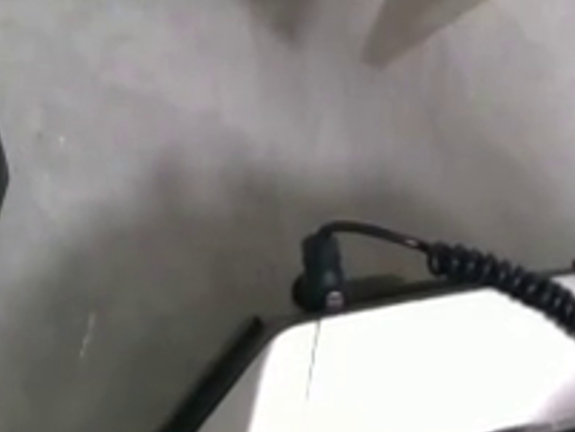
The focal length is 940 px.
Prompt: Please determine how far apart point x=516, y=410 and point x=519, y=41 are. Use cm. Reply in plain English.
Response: It comes to 41.6 centimeters.

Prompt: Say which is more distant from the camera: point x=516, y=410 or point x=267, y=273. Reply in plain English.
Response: The more distant is point x=267, y=273.

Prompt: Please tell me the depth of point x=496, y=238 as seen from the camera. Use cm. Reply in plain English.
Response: 86.1 centimeters or so.

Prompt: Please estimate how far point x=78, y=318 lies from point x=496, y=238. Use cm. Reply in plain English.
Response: Best guess: 37.7 centimeters.

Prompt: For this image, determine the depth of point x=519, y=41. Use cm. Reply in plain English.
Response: 87.9 centimeters from the camera.

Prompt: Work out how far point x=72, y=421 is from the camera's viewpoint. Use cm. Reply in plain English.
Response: Estimated at 77.0 centimeters.

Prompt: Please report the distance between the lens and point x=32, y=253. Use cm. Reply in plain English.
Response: Approximately 76.7 centimeters.

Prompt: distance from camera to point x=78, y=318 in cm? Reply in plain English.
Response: 77.4 centimeters.

